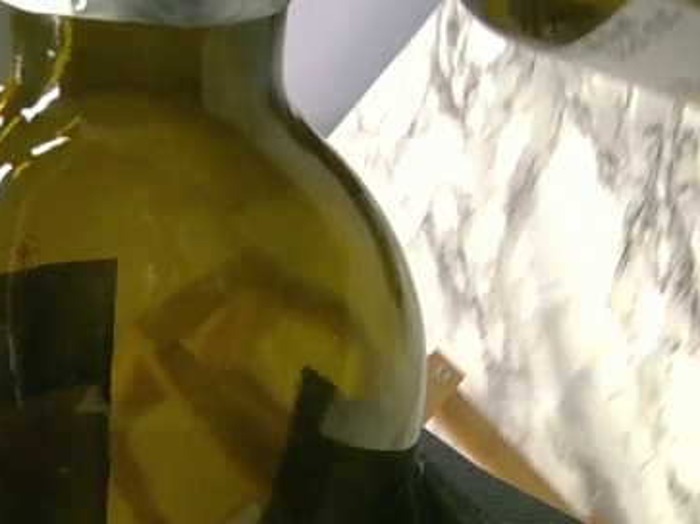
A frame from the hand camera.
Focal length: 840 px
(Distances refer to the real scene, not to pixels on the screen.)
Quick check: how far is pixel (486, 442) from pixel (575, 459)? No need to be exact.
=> Straight line: 6 cm.
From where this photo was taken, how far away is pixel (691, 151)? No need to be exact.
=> Maybe 44 cm.
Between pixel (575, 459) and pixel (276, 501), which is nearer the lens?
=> Pixel (276, 501) is closer to the camera.
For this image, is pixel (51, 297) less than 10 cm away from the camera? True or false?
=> true
